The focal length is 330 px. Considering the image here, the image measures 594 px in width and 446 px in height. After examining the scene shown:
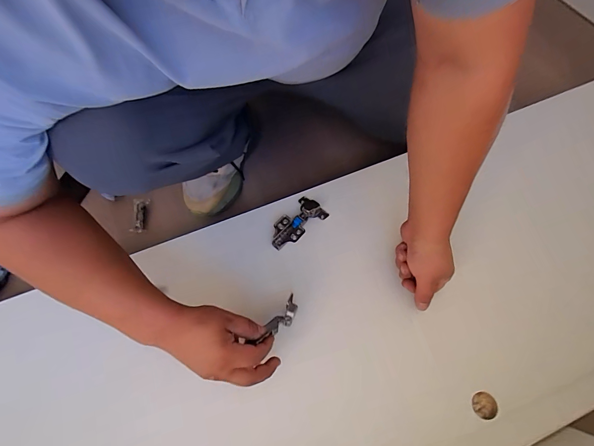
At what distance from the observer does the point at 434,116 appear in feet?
1.14

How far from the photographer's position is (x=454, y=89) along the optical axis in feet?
1.05

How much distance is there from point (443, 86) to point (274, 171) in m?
0.51

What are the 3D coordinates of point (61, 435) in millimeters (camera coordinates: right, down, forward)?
(-397, 357, 554)

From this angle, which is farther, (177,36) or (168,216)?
(168,216)

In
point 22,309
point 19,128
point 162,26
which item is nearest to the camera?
point 162,26

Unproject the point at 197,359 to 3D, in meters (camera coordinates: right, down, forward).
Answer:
(-0.121, 0.167, 0.402)

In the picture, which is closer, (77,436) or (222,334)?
(222,334)

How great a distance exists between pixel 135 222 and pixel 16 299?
0.25m

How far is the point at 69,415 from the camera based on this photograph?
574 mm

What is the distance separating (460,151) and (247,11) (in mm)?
253

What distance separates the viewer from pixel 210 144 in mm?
384

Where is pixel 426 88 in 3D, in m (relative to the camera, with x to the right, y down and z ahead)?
(0.135, -0.140, 0.342)

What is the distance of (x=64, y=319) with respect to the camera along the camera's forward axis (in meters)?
0.64

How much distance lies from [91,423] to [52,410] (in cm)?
6.7

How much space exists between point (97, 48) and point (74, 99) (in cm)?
5.5

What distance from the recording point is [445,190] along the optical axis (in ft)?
1.30

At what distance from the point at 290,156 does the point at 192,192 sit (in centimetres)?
25.6

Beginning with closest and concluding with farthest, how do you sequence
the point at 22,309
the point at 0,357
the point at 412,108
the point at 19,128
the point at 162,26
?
the point at 162,26 < the point at 19,128 < the point at 412,108 < the point at 0,357 < the point at 22,309

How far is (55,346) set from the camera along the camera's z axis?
614mm

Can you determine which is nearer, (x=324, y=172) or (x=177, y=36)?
(x=177, y=36)

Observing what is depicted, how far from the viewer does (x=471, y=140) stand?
13.50 inches

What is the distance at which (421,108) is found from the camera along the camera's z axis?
36.0cm
